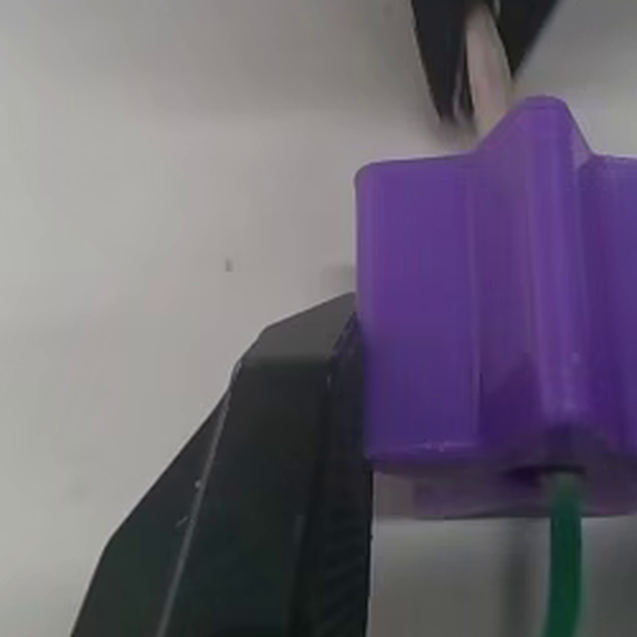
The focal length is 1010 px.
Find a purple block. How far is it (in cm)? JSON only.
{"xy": [536, 300], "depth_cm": 7.9}
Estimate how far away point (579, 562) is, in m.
0.09
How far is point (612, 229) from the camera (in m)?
0.09
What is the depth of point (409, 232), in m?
0.09
